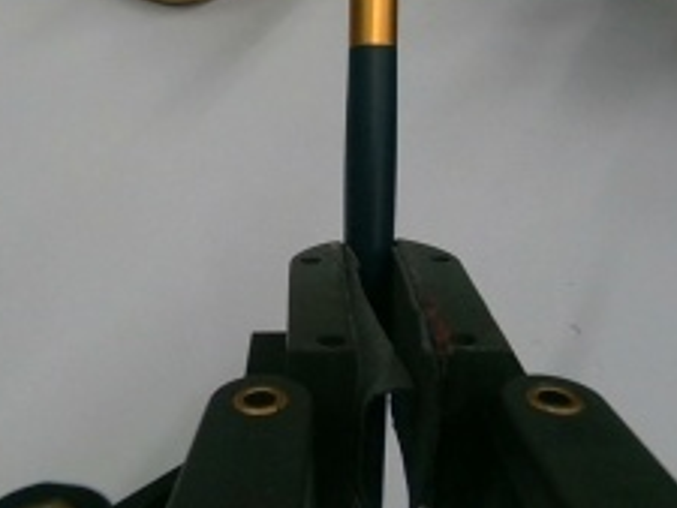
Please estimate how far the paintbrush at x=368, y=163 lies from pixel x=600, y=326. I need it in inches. 6.4 inches.
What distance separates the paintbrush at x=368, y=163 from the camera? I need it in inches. 3.5 inches.
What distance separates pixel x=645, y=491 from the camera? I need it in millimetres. 56 millimetres.
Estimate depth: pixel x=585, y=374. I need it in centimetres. 21.1 centimetres.
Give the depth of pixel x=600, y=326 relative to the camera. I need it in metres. 0.223 metres.
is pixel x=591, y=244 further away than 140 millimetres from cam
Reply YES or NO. YES.
